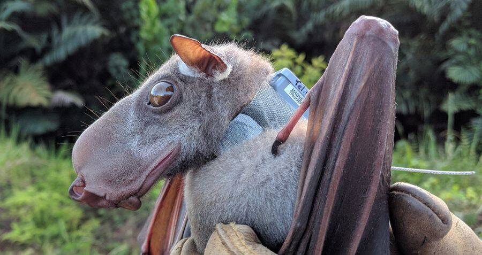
Distance, the white cord at pixel (432, 171) to the surface at (271, 191), in millimeters? Number only.
75

Distance, the surface at (362, 75) to the surface at (348, 70), in millimeters? Number only.
6

How far away does the white cord sit from the point where this was shot, in millimeters? Number only.
264

Determine whether the surface at (271, 191) is located at a distance greater than 530 millimetres from the camera.
No.

Let me know the depth of the surface at (326, 148). Answer in millimeters. Number only.
230

How far from the camera would you say the surface at (348, 70) is, in millimeters? Number only.
225

How far off is the surface at (362, 75) from whoever took this picture, in millimeters? Number only.
223

